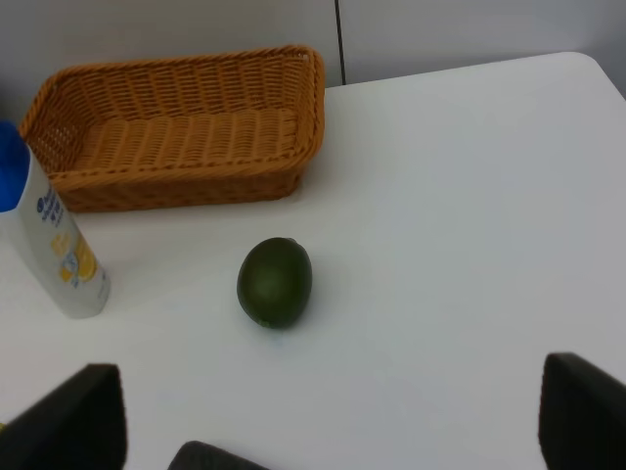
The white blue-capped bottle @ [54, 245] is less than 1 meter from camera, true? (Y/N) Y
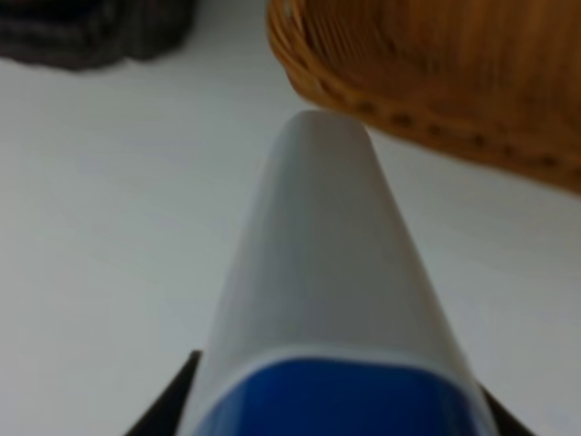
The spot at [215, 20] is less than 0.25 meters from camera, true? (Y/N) N
